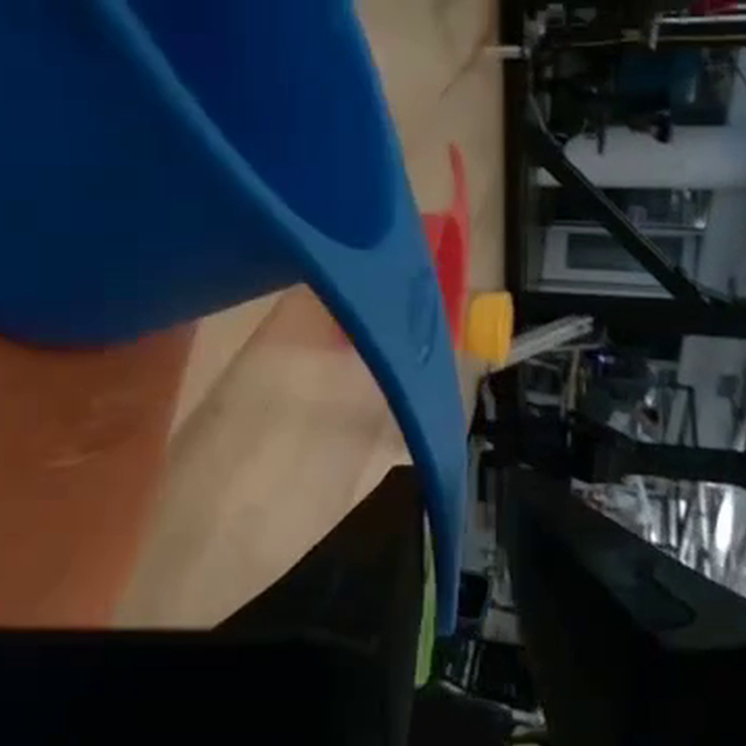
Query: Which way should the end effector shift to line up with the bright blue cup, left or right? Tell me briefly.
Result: Left, as far as I can tell.
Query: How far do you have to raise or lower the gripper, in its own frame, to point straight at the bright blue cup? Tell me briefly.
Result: That's 5.2 centimetres up, gripper frame.
